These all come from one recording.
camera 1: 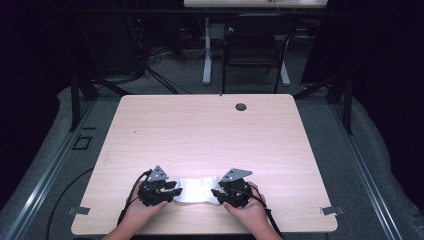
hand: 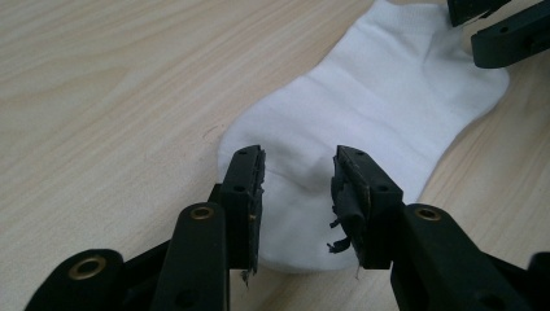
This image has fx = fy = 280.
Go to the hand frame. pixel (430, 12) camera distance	18.1 centimeters
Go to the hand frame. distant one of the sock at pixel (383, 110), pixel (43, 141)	the sock at pixel (383, 110)
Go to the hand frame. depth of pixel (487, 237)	13.2 centimeters
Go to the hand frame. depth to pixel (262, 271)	11.4 centimeters
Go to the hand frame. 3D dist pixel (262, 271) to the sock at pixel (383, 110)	10.4 centimeters
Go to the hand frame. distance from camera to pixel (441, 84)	16.8 centimeters
